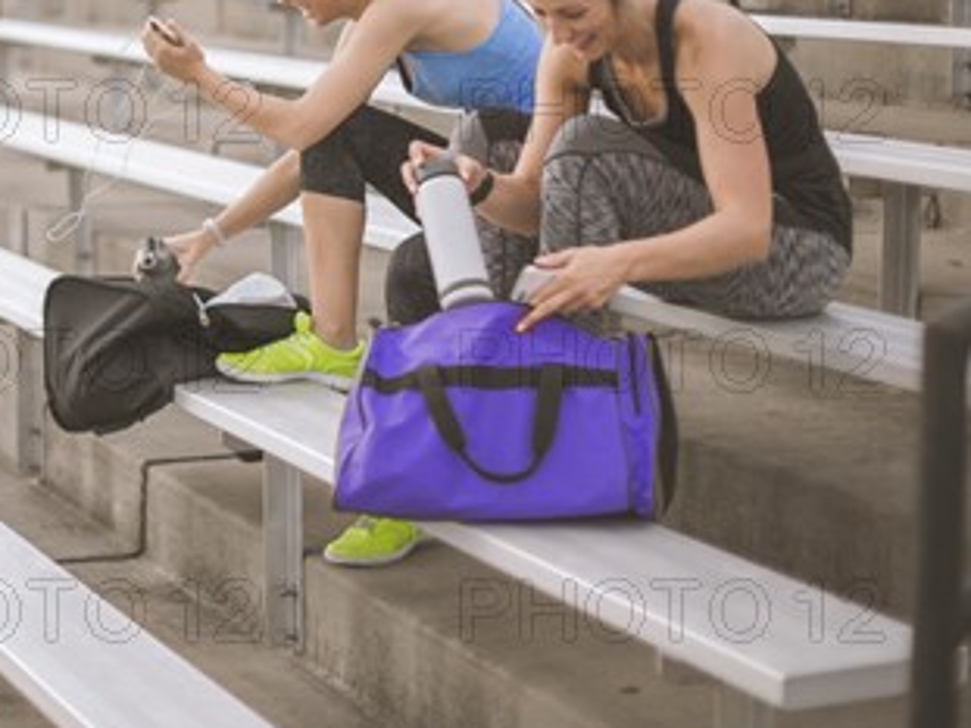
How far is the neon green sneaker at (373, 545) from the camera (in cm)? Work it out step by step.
Edges: (329, 542), (416, 548)
Real size parallel to the image plane ≈ 12.9 cm
Size in the image = √((416 - 329)² + (548 - 542)²) = 87 px
Focal length ≈ 2410 px
Depth = focal length × real size / size in the image = 2410 × 12.9 / 87 = 357.3 cm
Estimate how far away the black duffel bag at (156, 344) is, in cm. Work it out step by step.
Edges: (41, 318), (294, 328)
Real size parallel to the image plane ≈ 38.4 cm
Size in the image = √((294 - 41)² + (328 - 318)²) = 253 px
Depth = focal length × real size / size in the image = 2410 × 38.4 / 253 = 365.8 cm
